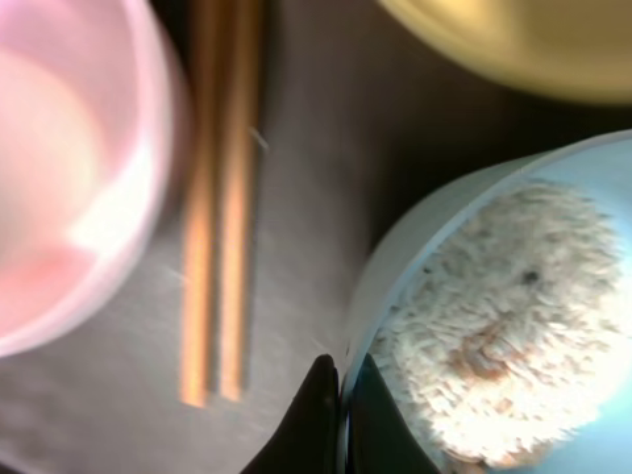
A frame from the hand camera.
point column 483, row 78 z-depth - 5 inches
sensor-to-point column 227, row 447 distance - 6 inches
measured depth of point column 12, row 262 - 6 inches
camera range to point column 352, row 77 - 5 inches
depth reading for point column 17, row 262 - 6 inches
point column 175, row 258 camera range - 6 inches
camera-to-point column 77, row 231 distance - 6 inches
